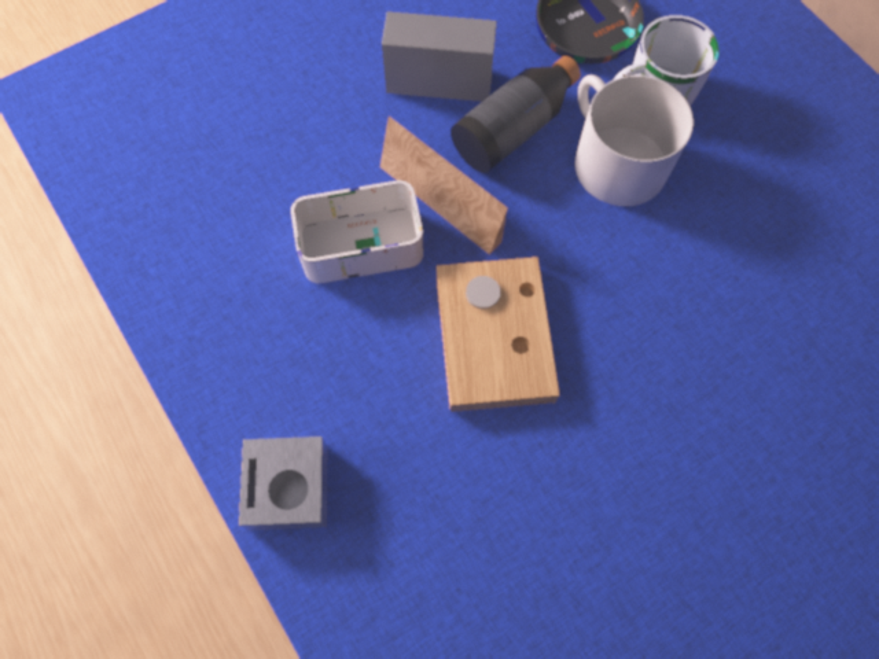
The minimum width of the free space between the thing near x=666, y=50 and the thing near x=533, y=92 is 1.4 inches.
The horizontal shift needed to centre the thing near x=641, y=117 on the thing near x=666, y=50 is 4.2 inches.
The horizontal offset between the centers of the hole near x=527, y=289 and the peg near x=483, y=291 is 1.7 inches.
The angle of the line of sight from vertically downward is 21 deg.
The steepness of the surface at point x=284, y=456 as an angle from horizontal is 0 deg.
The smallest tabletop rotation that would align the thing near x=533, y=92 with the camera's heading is 46 deg.
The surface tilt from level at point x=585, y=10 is 0 deg.
